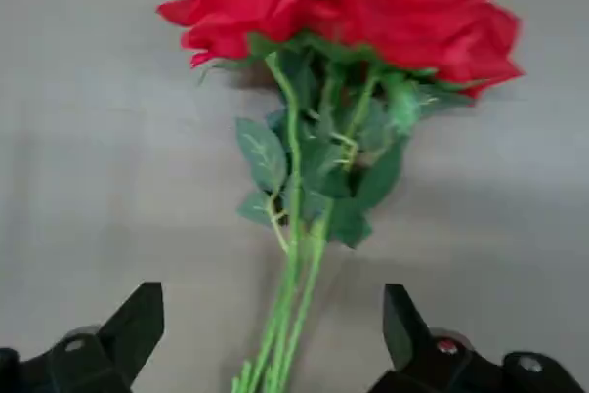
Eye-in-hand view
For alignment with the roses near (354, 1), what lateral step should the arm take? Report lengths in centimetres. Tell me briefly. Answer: Maybe 3.5 cm to the right.
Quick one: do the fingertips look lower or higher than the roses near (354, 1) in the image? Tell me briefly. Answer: The fingertips are lower in the image.
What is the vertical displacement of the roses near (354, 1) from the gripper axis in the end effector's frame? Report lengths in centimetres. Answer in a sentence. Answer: It's 12.5 cm up.
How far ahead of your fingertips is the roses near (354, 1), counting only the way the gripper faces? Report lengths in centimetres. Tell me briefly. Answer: 3.9 cm along the approach axis.
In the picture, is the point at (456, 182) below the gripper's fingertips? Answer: No.
